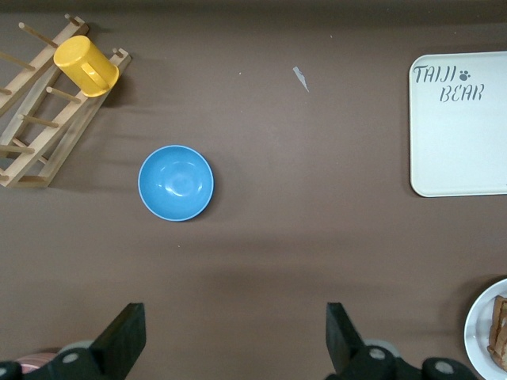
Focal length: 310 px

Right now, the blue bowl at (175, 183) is 44.4 cm from the gripper tips.
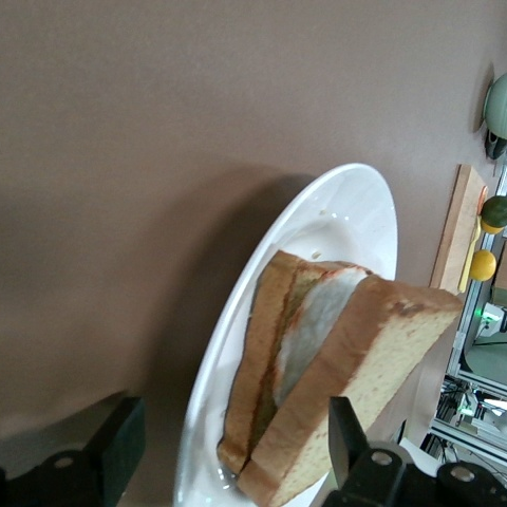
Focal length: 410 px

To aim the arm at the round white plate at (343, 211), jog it 5.5 cm to the right and 8.2 cm up.
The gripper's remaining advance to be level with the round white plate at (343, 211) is 6.7 cm.
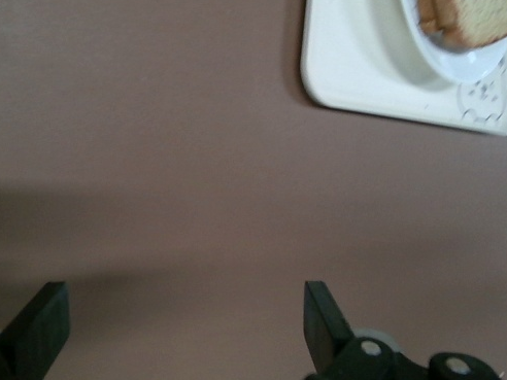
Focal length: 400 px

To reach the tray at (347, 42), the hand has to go right.
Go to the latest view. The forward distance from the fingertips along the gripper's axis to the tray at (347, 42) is 19.2 cm.
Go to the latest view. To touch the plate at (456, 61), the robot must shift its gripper 27.1 cm to the right, 12.3 cm up and 27.2 cm forward.
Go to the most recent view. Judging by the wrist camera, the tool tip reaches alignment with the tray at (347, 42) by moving up.
